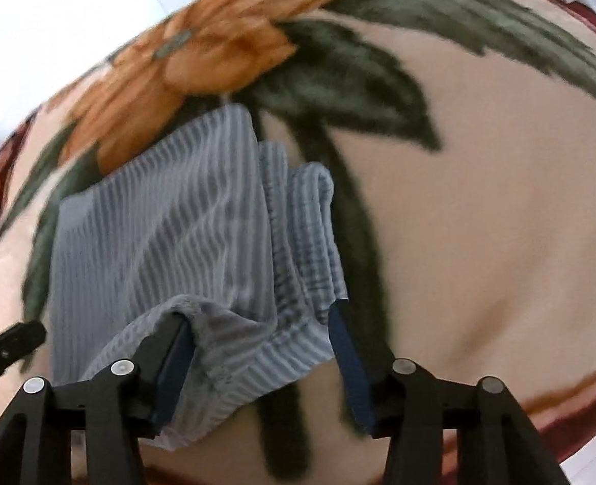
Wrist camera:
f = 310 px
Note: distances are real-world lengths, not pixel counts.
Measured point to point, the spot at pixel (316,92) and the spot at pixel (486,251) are 0.17 m apart.
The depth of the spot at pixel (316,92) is 0.22 m.
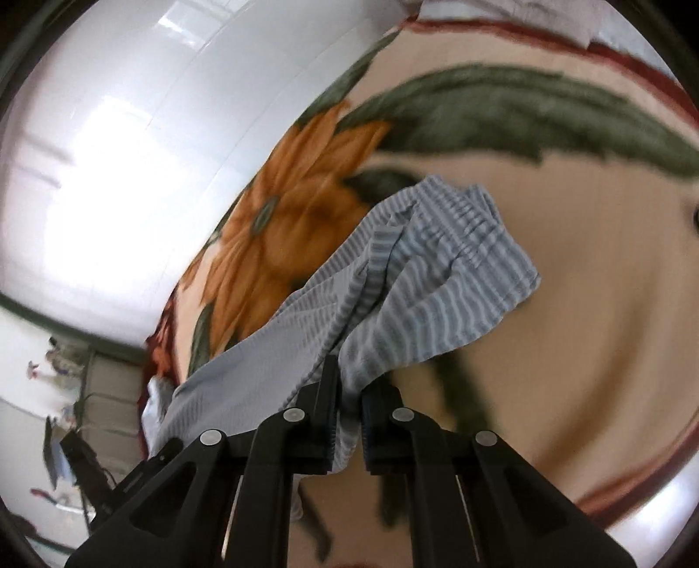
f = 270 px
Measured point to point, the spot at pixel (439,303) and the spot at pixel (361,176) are 0.21 m apart.
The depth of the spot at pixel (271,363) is 0.18 m.
